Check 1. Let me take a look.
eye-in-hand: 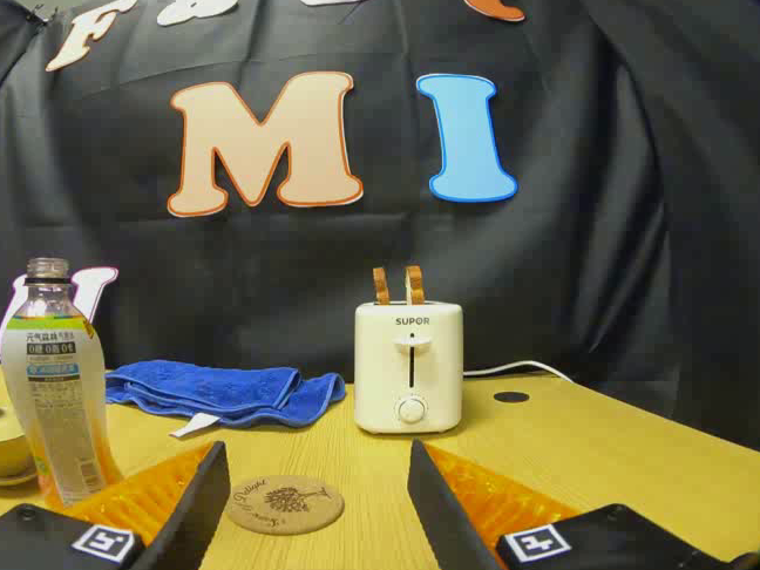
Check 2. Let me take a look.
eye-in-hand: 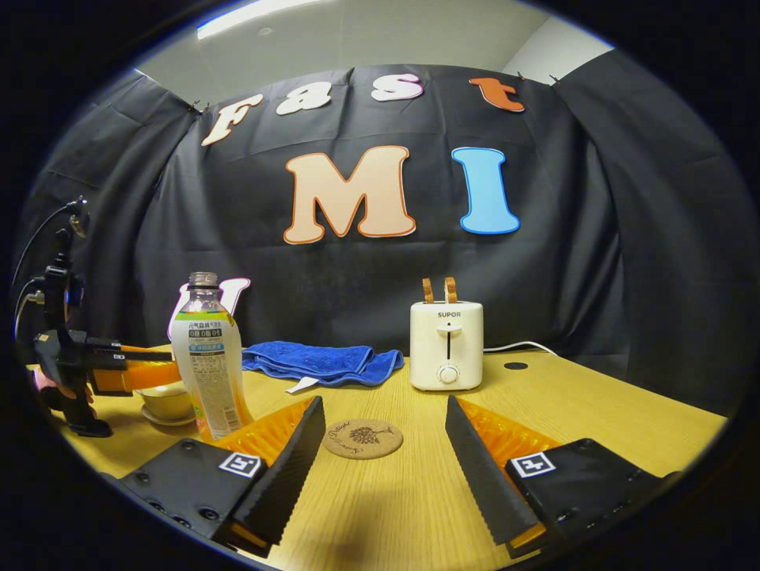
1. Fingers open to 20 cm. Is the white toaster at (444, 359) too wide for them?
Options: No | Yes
No
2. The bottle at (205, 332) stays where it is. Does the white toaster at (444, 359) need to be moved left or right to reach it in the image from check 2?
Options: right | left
left
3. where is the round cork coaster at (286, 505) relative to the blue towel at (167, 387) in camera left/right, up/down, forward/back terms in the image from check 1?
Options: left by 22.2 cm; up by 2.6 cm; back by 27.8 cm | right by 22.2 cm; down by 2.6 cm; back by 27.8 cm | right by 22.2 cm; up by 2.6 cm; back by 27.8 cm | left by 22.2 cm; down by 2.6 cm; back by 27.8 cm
right by 22.2 cm; down by 2.6 cm; back by 27.8 cm
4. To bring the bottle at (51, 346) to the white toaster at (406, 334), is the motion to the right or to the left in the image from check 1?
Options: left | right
right
